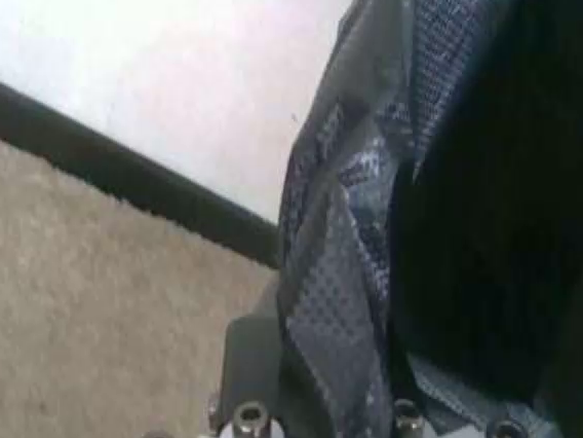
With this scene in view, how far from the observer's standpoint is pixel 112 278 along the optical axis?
0.514m

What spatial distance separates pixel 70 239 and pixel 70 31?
156 mm

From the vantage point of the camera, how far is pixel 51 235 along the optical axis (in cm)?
49.7

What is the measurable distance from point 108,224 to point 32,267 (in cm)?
8.9

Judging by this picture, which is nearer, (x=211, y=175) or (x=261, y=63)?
(x=261, y=63)

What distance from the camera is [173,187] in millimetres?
556

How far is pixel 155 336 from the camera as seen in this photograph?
1.678 feet

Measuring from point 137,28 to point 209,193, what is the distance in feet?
0.538

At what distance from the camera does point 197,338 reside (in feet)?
1.764

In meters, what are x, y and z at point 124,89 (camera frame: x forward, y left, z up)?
(0.489, 0.164, 0.094)

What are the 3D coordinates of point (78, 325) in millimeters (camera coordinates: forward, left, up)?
(473, 208, -78)

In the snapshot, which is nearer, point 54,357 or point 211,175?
point 54,357

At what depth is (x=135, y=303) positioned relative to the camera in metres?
0.515

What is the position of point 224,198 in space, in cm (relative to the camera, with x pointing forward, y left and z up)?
(57.4, 7.8, 1.6)

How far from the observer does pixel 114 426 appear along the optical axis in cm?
45.1

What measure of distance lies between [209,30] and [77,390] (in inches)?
10.85

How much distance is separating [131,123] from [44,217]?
0.378ft

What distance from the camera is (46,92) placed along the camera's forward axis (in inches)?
19.23

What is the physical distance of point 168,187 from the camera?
21.86 inches

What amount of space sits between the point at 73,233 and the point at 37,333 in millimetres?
93
